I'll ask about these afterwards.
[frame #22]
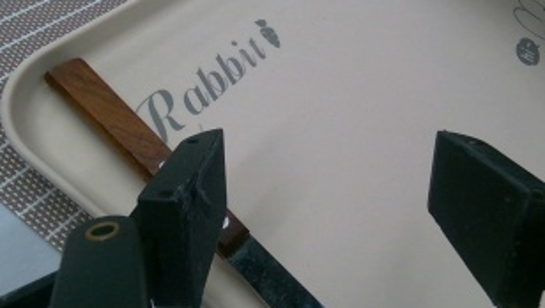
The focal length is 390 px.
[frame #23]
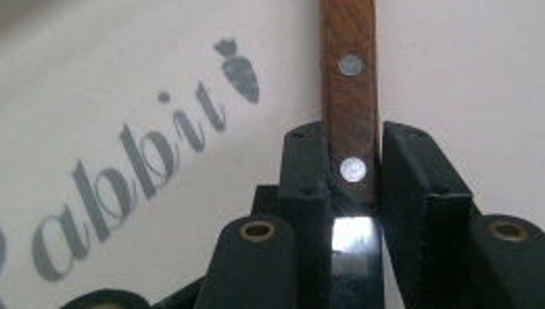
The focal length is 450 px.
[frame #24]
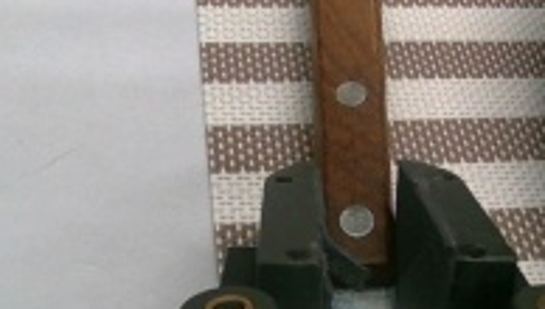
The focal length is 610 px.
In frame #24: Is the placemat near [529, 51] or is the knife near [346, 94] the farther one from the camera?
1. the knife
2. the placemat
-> 2
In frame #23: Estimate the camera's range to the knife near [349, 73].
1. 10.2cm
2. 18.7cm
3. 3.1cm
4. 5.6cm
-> 1
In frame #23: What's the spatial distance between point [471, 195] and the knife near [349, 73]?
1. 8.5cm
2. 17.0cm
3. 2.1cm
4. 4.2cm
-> 4
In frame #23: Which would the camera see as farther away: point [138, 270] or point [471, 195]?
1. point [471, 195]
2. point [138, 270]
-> 2
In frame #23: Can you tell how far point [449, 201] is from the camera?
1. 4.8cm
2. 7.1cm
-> 2
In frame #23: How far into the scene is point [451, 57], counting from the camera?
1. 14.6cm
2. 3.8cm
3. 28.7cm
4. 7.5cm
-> 1
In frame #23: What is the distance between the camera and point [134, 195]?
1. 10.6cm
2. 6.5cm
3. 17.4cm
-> 1
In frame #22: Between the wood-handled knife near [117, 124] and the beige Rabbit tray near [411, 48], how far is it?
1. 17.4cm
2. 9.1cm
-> 1
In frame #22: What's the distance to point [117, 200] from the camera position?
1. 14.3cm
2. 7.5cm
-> 1
